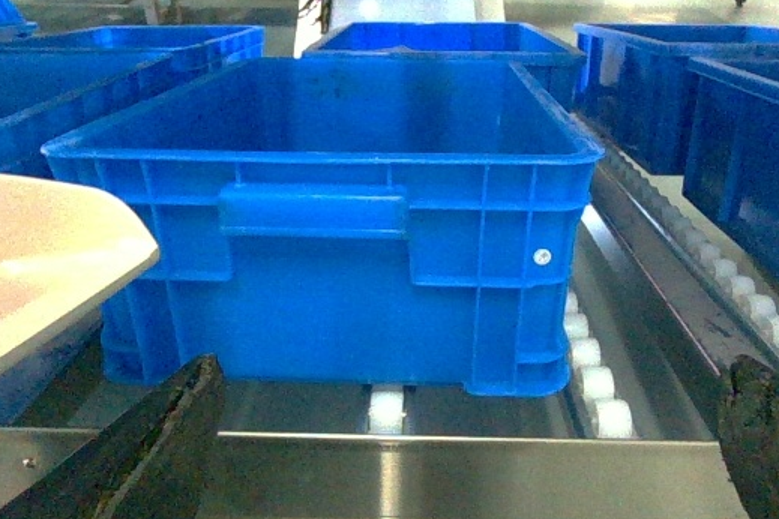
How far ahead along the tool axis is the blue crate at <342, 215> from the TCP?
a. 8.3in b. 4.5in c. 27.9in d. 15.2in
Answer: a
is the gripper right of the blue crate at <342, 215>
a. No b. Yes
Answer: b
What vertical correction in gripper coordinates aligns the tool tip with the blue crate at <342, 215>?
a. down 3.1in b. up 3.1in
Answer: a
